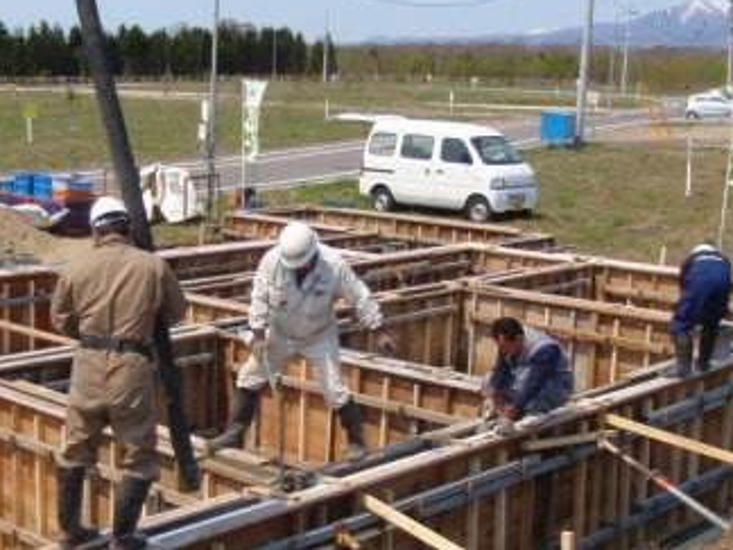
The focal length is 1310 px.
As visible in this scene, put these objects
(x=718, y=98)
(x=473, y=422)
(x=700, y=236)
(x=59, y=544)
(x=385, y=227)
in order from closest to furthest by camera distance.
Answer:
(x=59, y=544)
(x=473, y=422)
(x=385, y=227)
(x=700, y=236)
(x=718, y=98)

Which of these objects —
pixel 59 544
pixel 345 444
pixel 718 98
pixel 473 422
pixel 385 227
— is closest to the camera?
pixel 59 544

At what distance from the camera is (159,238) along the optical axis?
77.7 feet

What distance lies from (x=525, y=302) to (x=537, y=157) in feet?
83.1

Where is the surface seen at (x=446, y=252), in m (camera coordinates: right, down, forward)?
(0.95, -0.27, 15.97)

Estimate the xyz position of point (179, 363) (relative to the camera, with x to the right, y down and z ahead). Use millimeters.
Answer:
(-1579, 746, 10999)

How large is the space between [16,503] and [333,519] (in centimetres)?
288

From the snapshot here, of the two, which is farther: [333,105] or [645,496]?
[333,105]

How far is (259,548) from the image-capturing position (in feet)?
22.4

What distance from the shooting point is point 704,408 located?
1051 centimetres

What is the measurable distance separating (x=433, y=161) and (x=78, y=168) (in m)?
11.4

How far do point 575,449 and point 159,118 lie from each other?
44729 mm

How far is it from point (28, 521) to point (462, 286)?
643 cm

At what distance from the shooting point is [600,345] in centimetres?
1367

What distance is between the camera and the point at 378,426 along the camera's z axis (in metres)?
10.3

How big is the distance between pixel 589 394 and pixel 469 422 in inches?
45.6

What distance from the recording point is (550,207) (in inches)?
1143

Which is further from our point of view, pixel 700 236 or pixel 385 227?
pixel 700 236

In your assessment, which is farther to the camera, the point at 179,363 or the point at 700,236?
the point at 700,236

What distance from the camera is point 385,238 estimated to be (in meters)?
18.4

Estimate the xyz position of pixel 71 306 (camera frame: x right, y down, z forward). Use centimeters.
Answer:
(-142, 15, 622)

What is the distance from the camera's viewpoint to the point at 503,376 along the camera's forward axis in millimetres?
8720

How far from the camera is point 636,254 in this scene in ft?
77.7
